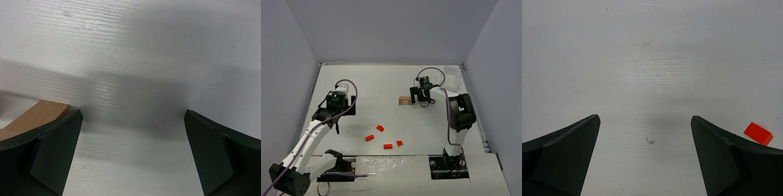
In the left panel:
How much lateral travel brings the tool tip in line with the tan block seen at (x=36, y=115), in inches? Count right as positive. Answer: -2.8
